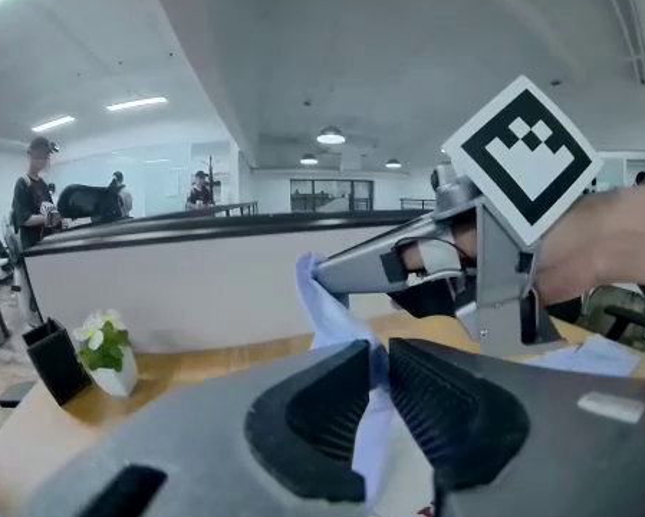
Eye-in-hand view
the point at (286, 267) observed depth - 0.451 m.
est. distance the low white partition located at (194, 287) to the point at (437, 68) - 4.667 m.
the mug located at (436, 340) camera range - Mug not found.
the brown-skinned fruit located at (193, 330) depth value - Brown-skinned fruit not found.
